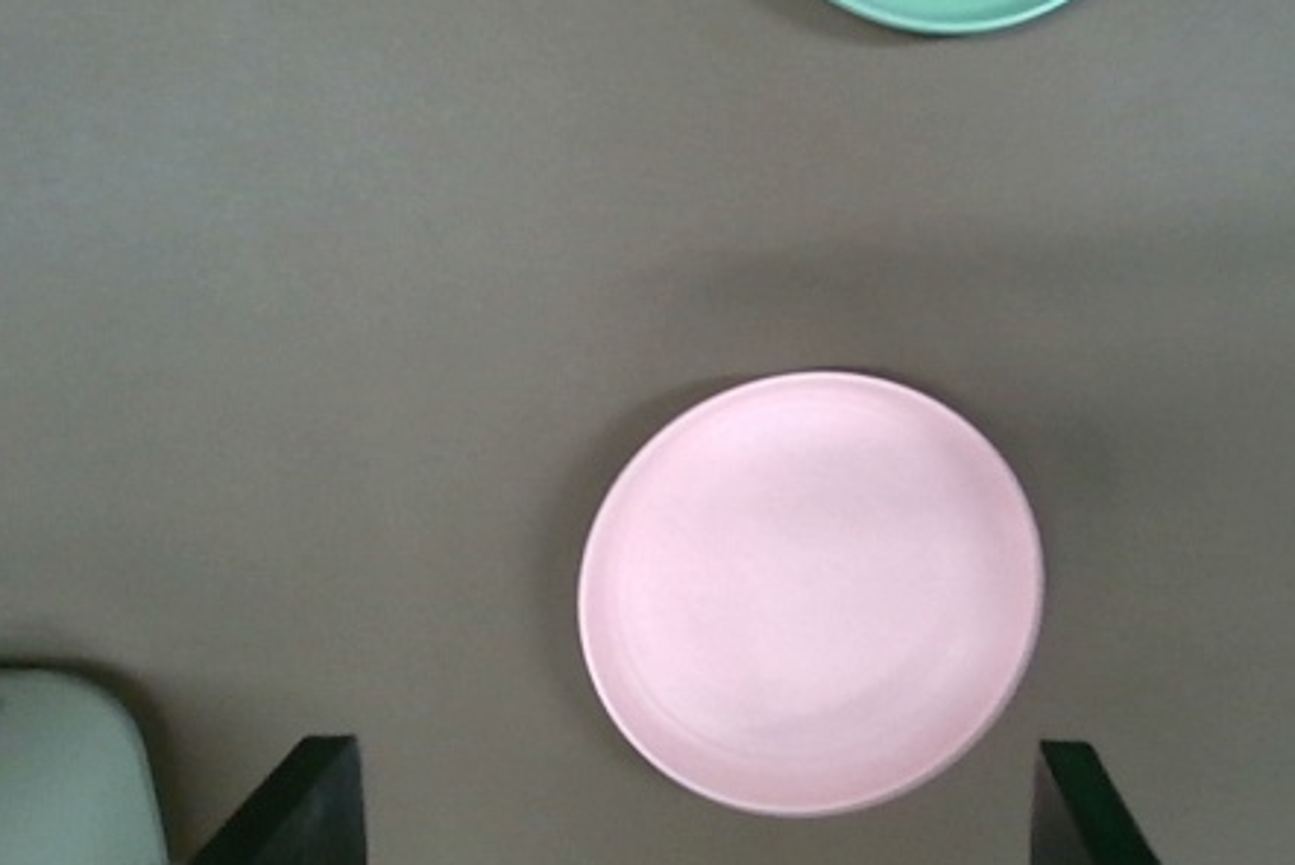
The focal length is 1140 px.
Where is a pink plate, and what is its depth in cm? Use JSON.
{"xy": [813, 573], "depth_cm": 50.6}
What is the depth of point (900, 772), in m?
0.504
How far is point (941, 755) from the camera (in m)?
0.502
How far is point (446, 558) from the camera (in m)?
0.486
